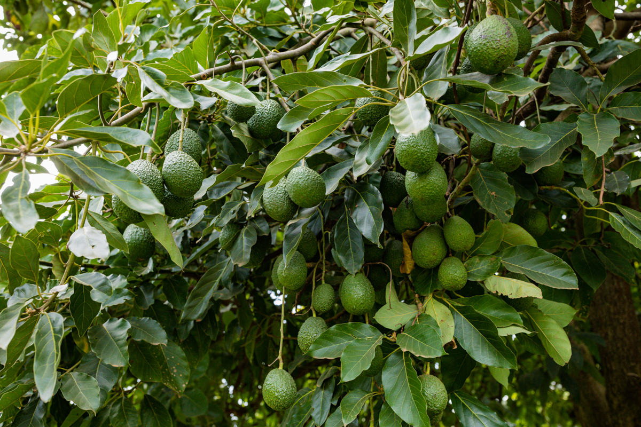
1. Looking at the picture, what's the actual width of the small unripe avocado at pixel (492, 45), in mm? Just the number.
71
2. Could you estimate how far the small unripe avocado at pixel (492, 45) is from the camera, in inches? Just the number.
31.3
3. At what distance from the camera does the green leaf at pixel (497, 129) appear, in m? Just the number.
0.849
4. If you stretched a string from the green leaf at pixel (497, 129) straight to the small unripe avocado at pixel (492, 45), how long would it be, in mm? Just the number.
127
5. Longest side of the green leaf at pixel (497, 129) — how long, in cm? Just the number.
15.8
